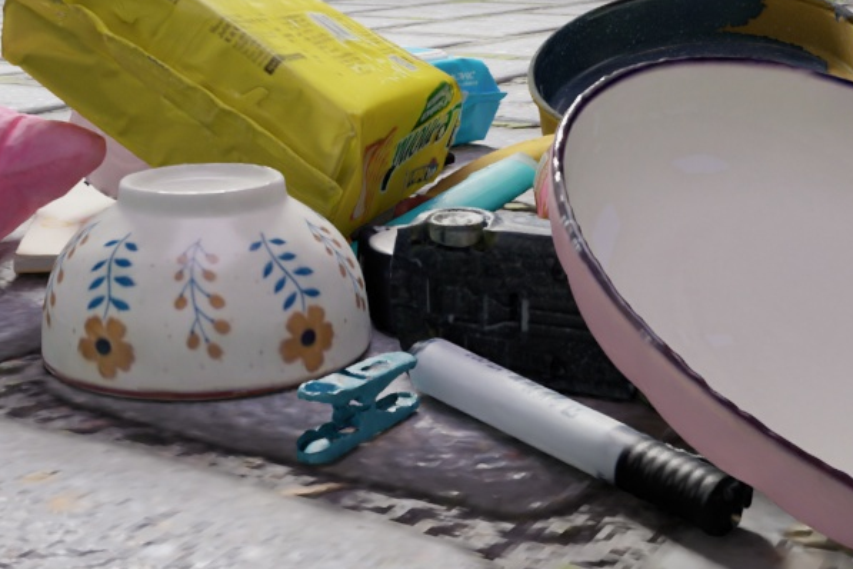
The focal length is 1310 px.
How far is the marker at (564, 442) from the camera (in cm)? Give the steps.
Opposite edges: (411, 352), (741, 514)
Physical span across the line of sight ≈ 10.3 cm
Span in the image = √((741 - 411)² + (514 - 352)²) = 368 px
Distance = focal length × physical span / span in the image = 1310 × 10.3 / 368 = 36.7 cm
